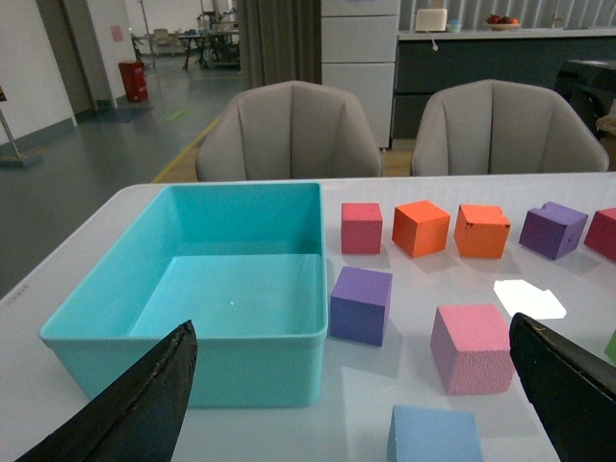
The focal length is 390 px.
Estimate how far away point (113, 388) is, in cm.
7.5
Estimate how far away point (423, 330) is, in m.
0.447
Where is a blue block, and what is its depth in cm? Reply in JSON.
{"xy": [426, 435], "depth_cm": 26.9}
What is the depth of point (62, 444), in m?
0.062
